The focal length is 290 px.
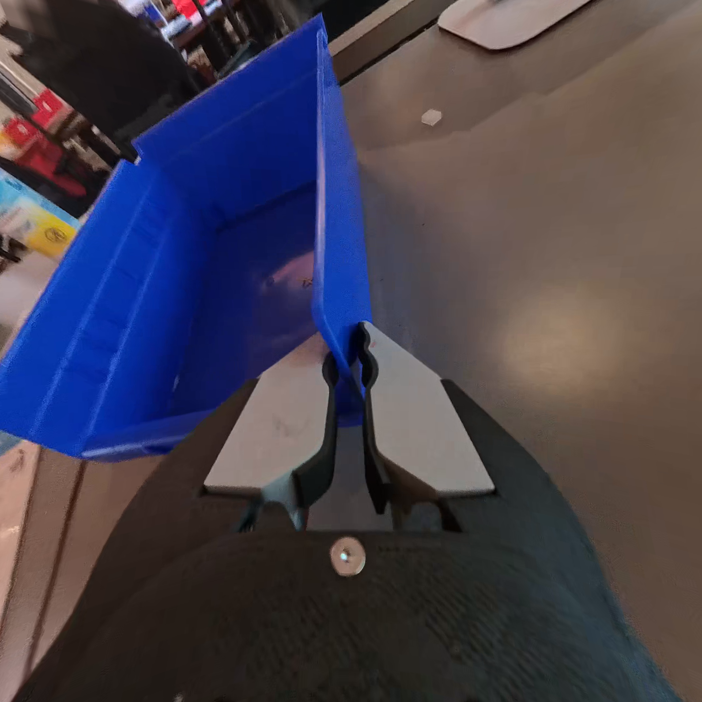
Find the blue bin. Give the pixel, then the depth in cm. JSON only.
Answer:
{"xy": [212, 273], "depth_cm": 31.2}

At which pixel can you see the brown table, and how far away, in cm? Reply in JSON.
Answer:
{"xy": [532, 265], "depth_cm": 17.7}

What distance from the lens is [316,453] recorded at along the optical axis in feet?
0.233

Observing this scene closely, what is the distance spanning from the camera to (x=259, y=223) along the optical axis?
319mm

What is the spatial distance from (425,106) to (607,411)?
1.045ft

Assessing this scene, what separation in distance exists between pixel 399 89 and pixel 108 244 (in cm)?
33.7

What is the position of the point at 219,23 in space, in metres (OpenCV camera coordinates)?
(-0.697, -1.737, 1.563)

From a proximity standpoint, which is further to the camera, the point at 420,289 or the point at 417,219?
the point at 417,219

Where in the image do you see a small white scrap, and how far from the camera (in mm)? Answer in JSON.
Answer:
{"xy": [431, 116], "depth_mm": 275}

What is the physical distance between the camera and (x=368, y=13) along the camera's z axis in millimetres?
1450

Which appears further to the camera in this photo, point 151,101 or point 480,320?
point 151,101

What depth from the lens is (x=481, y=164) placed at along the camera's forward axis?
23.0cm

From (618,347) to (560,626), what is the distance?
145mm

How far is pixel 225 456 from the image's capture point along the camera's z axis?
0.070 m

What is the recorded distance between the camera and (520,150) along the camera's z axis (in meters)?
0.219

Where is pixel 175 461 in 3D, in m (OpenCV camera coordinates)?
(-0.041, 0.026, 0.069)

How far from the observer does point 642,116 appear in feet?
0.624

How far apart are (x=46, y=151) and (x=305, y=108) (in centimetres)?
241.6

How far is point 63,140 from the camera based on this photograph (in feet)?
5.921

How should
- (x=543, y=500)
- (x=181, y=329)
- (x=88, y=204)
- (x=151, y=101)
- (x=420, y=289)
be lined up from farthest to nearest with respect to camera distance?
(x=88, y=204) → (x=151, y=101) → (x=181, y=329) → (x=420, y=289) → (x=543, y=500)
